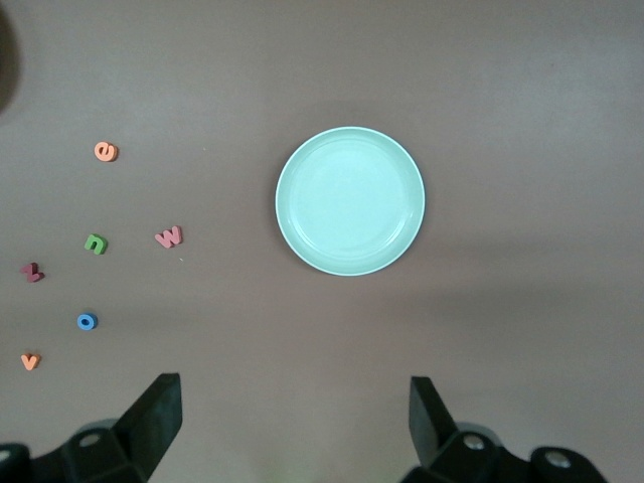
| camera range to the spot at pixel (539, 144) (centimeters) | 52.4 |
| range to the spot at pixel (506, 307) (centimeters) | 57.0 |
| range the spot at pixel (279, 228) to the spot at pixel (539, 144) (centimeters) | 37.4 |
